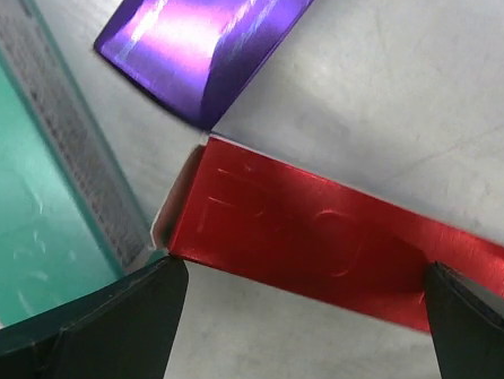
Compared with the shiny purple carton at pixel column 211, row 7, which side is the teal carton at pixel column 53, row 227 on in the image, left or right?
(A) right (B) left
(B) left
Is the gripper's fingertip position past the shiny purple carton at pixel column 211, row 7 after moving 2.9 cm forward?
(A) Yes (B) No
(B) No
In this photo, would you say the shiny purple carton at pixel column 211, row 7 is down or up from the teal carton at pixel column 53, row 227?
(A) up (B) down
(A) up
